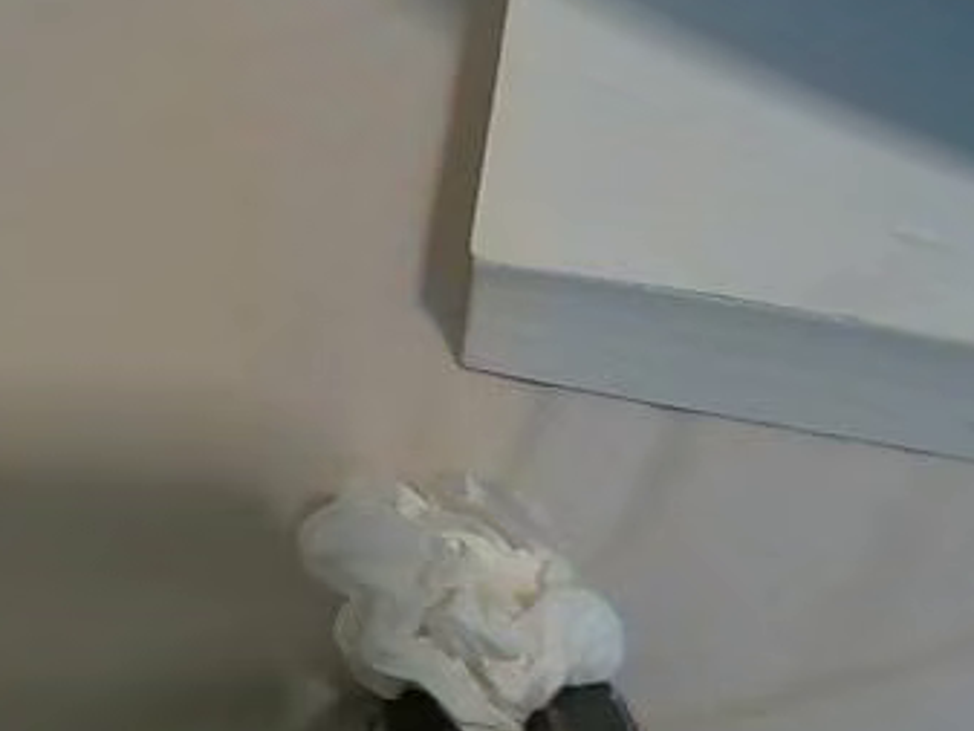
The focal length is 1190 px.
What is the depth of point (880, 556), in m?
0.120
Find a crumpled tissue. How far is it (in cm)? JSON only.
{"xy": [460, 596], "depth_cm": 9.2}
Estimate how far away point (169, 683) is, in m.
0.105
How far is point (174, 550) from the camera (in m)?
0.109
